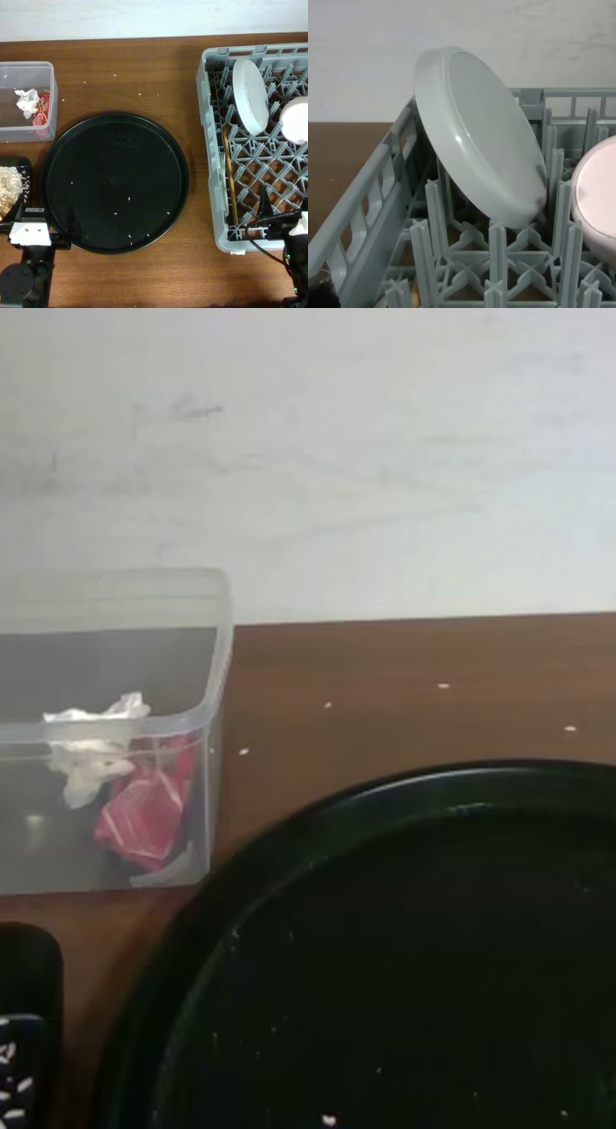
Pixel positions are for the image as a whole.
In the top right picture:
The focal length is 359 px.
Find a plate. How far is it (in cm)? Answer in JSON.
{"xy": [482, 131], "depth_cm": 28.7}
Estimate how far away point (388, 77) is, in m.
0.604
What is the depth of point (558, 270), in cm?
31.1
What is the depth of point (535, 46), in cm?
58.2
